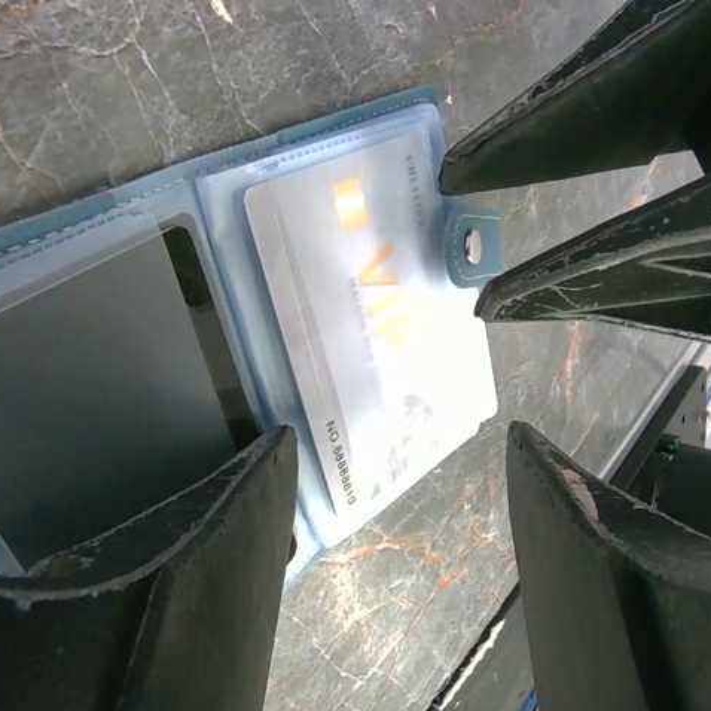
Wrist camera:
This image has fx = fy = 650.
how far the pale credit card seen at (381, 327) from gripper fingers It measures 1.1 inches.
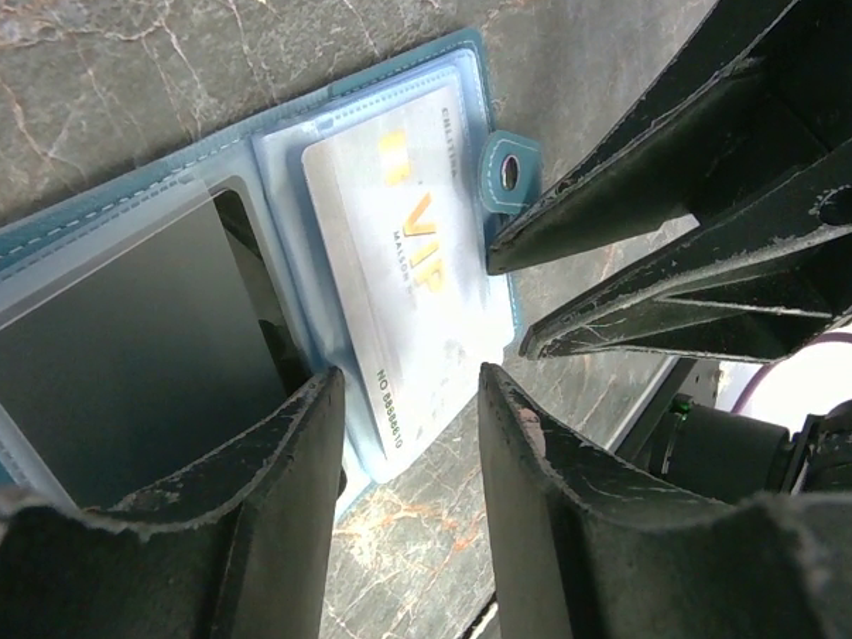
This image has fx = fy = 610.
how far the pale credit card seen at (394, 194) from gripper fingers It measures 1.8 inches.
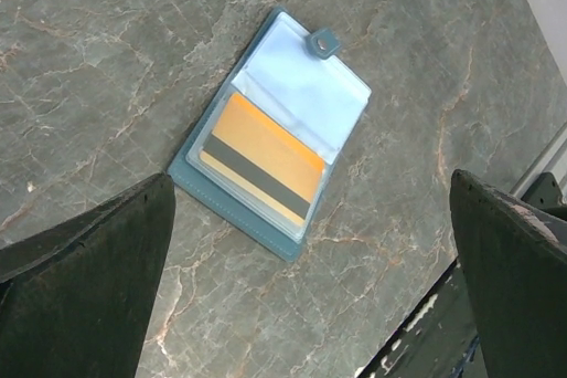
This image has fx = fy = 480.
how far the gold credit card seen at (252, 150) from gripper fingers It measures 6.5 inches.
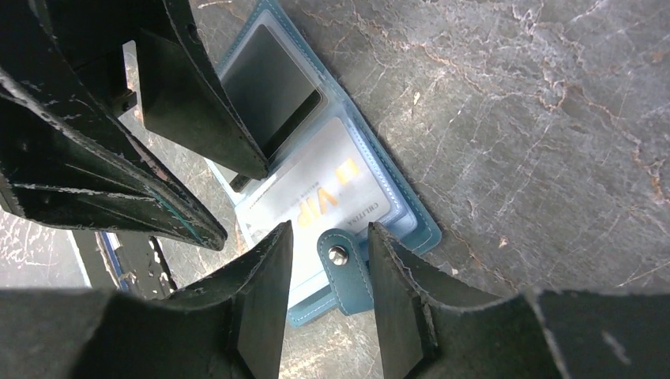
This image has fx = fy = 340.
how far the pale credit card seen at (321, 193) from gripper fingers It measures 1.0 inches.
